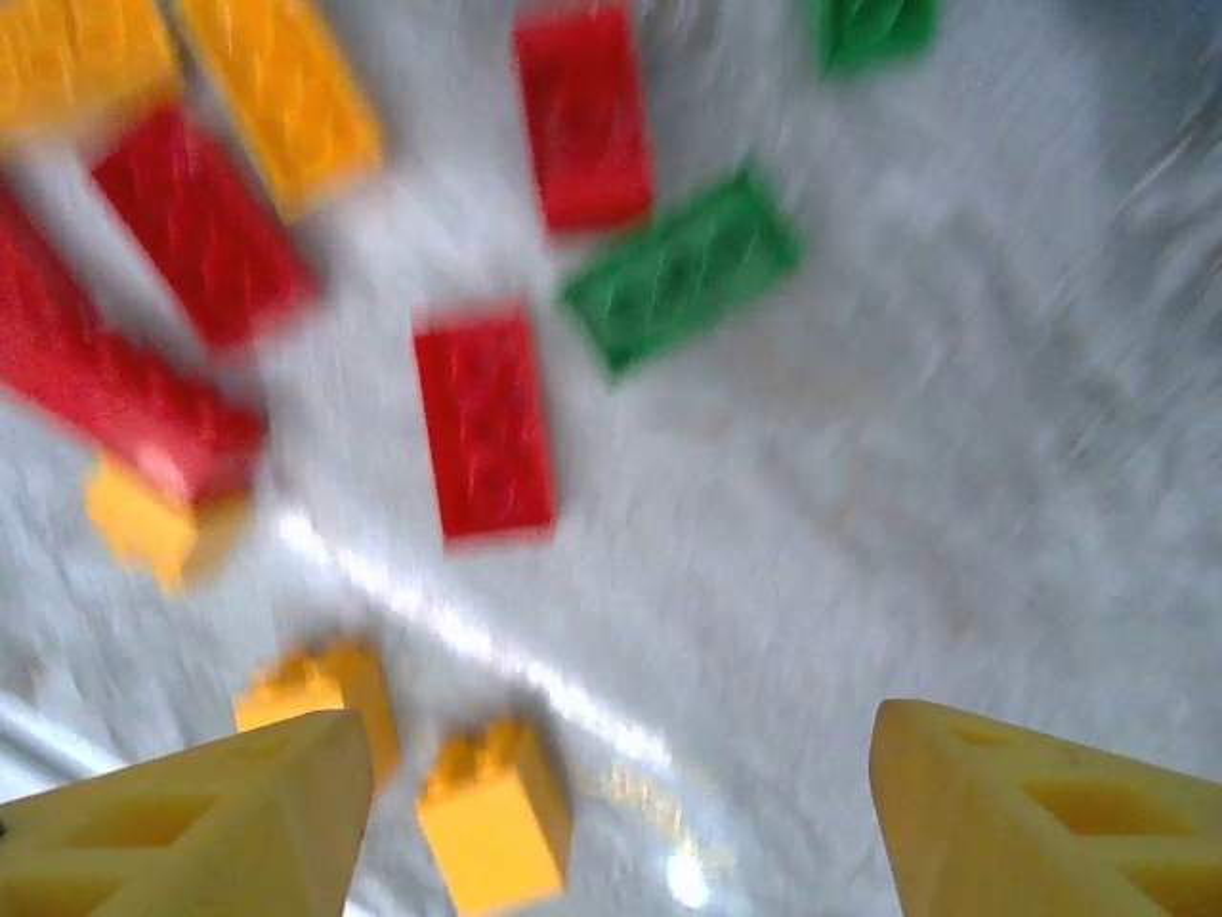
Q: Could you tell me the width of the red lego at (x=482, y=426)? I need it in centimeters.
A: Something like 3.3 cm.
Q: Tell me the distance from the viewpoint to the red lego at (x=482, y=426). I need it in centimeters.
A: 20.8 cm from the camera.
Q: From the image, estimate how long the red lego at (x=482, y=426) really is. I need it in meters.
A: Around 0.064 m long.
